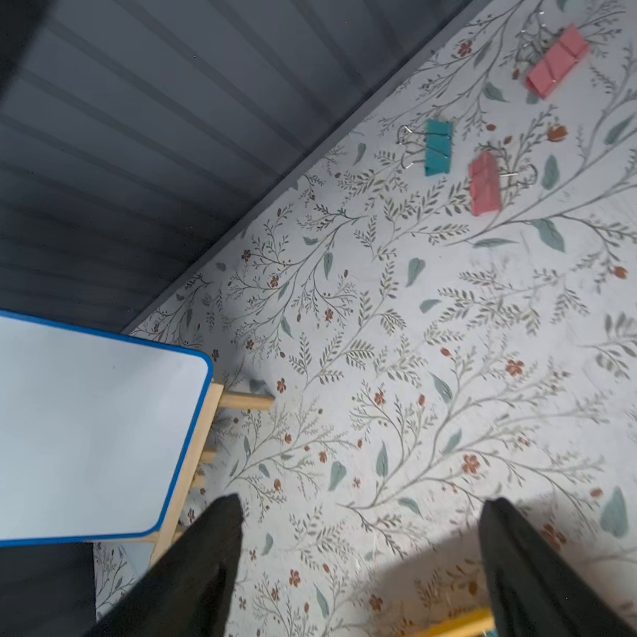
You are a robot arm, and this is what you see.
Input: For a student exercise: find the displacement, in the gripper frame, from the fingertips to the pink clip @ x=485, y=184.
Output: Right: 4.5 in; up: 1.5 in; forward: 11.7 in.
Input: State the gripper-frame displacement from the fingertips to the teal clip @ x=438, y=147.
Output: Right: 2.9 in; up: 2.6 in; forward: 13.4 in.
